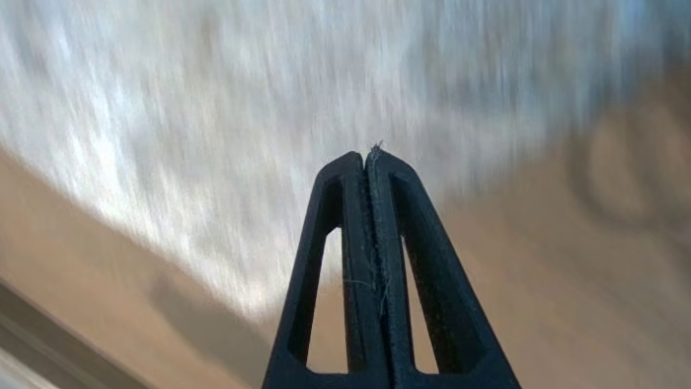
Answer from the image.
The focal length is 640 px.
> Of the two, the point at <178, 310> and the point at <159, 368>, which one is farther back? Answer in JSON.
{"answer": "point at <159, 368>"}
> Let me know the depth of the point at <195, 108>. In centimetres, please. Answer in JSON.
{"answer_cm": 23}
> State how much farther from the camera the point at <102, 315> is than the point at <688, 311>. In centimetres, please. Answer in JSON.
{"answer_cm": 37}
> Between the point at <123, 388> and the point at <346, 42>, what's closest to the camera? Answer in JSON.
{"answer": "point at <346, 42>"}
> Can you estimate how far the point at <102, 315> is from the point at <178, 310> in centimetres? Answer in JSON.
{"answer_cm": 16}
